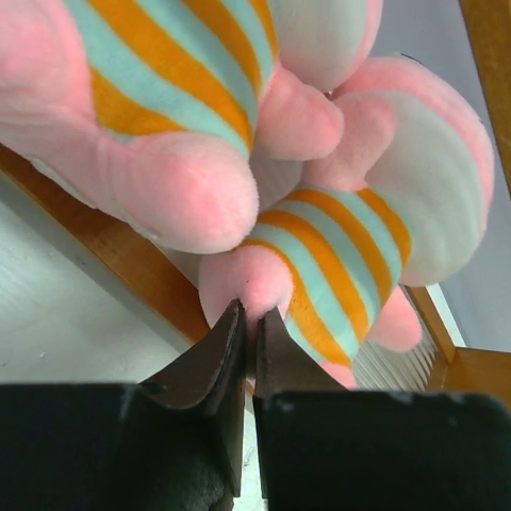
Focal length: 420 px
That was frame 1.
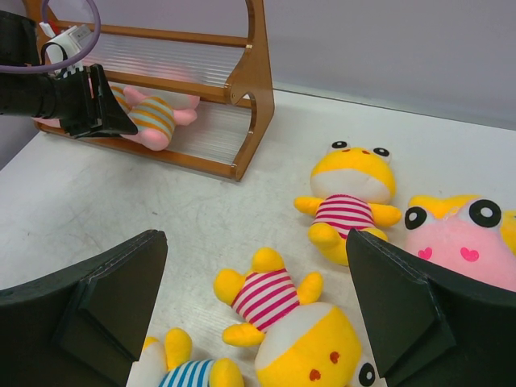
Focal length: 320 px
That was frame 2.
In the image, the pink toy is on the right.
